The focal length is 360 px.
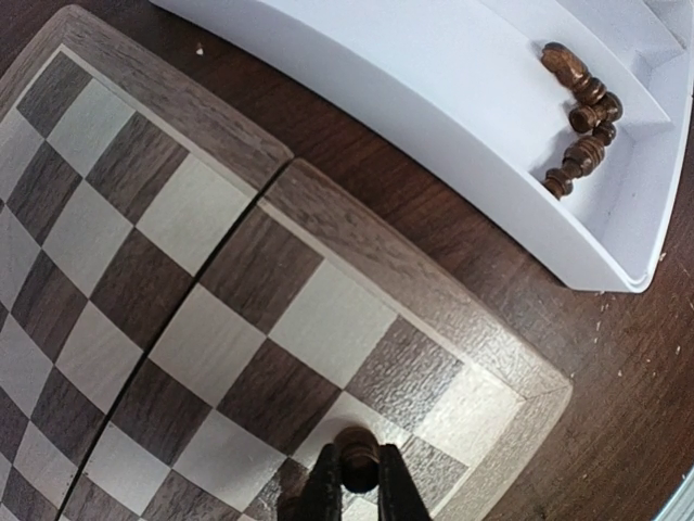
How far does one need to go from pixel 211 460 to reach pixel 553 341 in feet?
0.504

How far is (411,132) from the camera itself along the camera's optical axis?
0.418 feet

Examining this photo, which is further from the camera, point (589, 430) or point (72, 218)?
point (589, 430)

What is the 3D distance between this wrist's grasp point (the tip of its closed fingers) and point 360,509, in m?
0.040

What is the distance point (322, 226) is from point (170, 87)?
0.249ft

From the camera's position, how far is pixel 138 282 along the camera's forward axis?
0.105 meters

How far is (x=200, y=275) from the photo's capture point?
0.108m

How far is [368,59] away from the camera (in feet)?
0.335

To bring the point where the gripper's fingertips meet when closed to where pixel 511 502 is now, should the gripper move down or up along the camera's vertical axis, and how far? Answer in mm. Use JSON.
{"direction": "down", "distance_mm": 65}

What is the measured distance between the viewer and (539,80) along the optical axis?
0.503 ft

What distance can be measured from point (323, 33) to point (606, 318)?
18.4cm

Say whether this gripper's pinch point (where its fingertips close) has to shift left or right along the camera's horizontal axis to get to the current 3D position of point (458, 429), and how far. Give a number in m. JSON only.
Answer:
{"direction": "right", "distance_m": 0.036}

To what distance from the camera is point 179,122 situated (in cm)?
10.8

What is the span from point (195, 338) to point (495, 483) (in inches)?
4.94

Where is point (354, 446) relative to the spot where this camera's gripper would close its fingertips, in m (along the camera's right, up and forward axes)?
(-0.002, 0.001, 0.007)

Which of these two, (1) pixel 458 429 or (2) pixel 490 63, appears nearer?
(1) pixel 458 429

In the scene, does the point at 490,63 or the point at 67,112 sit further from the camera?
the point at 490,63

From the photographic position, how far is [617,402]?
0.528 feet

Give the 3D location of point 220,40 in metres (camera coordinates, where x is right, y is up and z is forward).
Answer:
(-0.061, 0.104, 0.135)

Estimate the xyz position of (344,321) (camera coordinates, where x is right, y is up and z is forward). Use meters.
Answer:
(-0.004, -0.016, 0.115)

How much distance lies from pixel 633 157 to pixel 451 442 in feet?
0.580

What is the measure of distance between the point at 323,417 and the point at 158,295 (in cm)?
6.7

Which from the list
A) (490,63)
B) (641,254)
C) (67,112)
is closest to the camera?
(67,112)

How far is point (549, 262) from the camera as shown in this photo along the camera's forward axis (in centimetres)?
14.6

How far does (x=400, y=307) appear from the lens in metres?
0.118

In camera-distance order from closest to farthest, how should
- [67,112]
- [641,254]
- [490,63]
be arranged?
1. [67,112]
2. [641,254]
3. [490,63]

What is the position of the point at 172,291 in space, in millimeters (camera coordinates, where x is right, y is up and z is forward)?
(-59, -6, 107)
